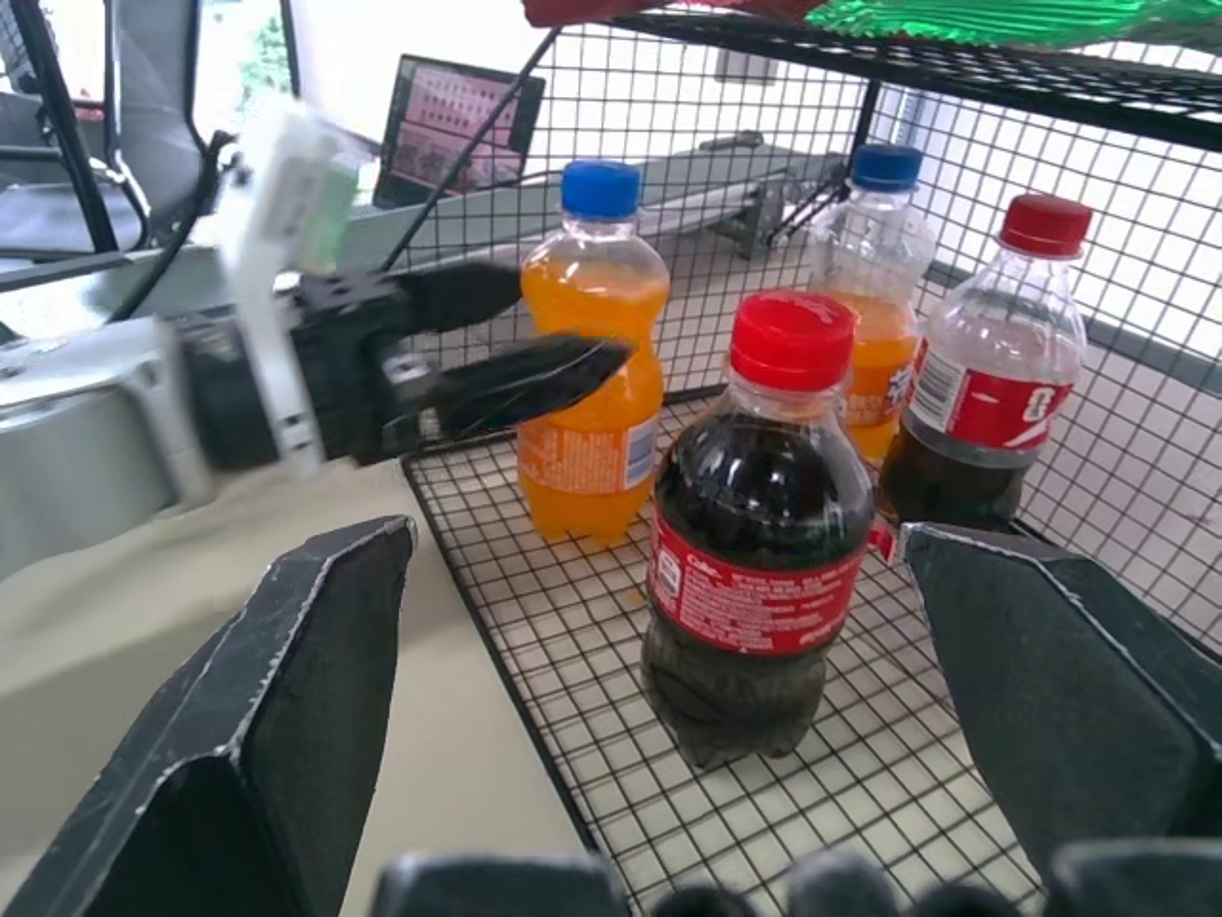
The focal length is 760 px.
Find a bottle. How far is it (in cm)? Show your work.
Location: (760, 491)
Opposite edges: (656, 521), (865, 539)
Apparent size = √((865 - 656)² + (539 - 521)²) = 210 px
True size ≈ 6.0 cm
Depth = focal length × true size / apparent size = 760 × 6.0 / 210 = 21.7 cm
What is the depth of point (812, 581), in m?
0.213
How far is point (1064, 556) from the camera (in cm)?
7.8
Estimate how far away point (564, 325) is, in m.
0.287
